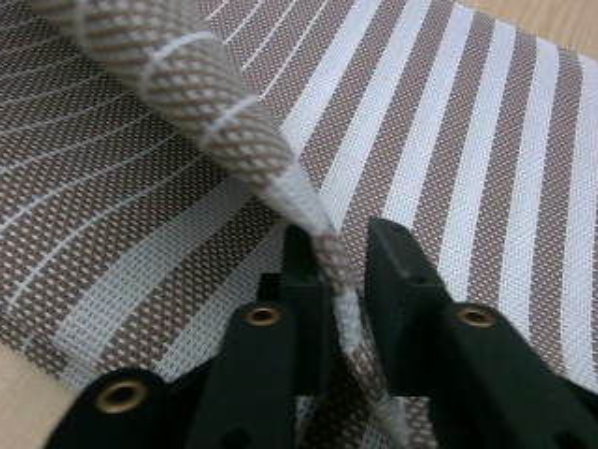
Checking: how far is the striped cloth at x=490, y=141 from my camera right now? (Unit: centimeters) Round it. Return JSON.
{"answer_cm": 17}

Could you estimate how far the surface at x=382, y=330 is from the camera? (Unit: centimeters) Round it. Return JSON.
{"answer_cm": 8}

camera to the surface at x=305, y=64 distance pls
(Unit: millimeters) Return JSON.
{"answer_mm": 173}

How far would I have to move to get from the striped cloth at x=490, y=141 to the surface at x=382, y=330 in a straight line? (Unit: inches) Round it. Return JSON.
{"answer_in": 5}

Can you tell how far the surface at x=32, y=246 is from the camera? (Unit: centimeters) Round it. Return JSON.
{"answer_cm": 9}

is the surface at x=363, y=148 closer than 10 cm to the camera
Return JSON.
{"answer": false}

